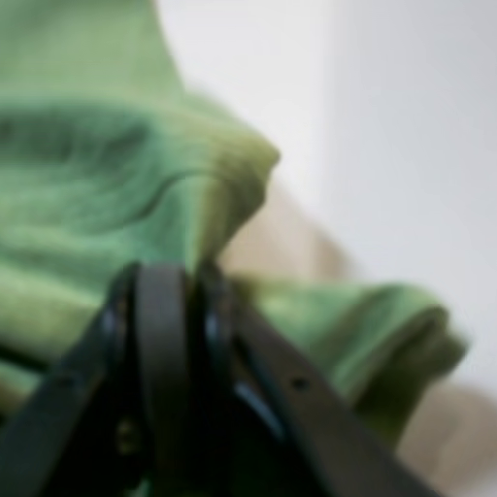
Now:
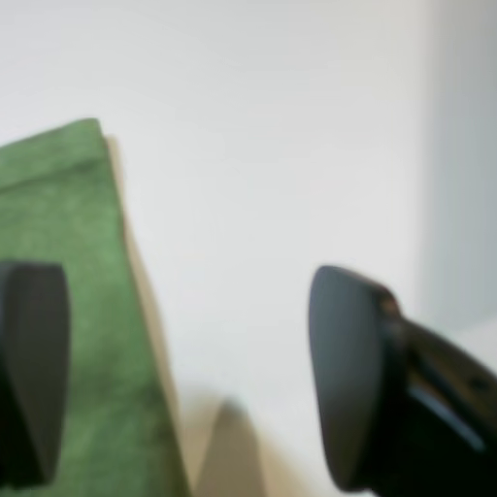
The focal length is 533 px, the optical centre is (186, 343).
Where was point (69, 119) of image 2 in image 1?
out of view
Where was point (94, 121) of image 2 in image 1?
out of view
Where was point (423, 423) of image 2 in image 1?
on the gripper
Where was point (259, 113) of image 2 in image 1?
out of view
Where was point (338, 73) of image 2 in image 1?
out of view
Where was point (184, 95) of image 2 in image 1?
out of view
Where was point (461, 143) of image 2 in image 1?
out of view
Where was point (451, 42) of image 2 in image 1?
out of view
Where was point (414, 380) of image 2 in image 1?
on the gripper
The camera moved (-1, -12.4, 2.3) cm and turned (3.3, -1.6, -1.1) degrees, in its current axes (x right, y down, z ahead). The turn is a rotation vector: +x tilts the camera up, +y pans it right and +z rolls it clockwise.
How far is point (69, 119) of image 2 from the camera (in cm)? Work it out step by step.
Match in image 1: out of view, so can't triangulate
Depth ≈ 17.1 cm
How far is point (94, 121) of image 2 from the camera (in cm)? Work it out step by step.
Match in image 1: out of view, so can't triangulate
Depth ≈ 17.0 cm
